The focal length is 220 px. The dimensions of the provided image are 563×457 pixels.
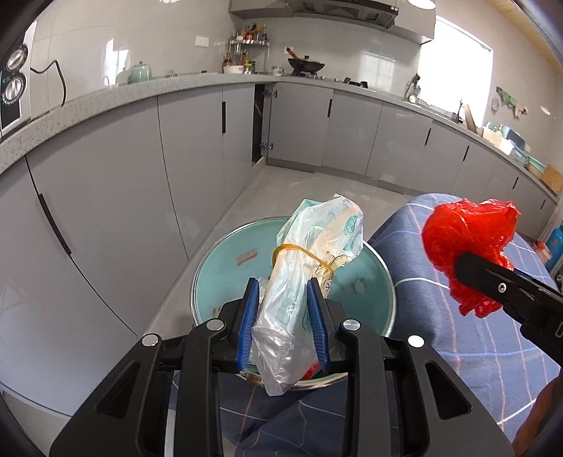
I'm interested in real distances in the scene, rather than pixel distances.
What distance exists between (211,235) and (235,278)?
82.6cm

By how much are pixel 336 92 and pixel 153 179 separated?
1390 millimetres

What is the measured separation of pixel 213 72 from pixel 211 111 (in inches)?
44.21

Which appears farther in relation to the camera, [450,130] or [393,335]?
[450,130]

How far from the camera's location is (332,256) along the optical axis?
138mm

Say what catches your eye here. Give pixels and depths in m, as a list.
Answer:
- teal trash bin (225, 274): 0.275 m

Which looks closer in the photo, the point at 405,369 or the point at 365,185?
the point at 405,369

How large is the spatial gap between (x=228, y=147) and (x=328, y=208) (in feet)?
3.167

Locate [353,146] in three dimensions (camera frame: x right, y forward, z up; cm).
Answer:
(56.5, 155.4, 66.7)

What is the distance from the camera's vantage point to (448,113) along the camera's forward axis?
1.499 metres

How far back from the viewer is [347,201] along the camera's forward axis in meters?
0.158

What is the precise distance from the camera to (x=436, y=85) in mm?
1373

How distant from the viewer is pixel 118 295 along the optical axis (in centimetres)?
46.0

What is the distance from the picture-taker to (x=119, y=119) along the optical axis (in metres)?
0.342

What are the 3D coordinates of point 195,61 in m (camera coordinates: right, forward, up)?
(-0.633, 1.124, 1.237)

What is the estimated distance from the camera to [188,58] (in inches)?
41.14

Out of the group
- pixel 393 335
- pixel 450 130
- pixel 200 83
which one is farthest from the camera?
pixel 450 130

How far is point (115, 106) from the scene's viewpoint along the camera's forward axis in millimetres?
297
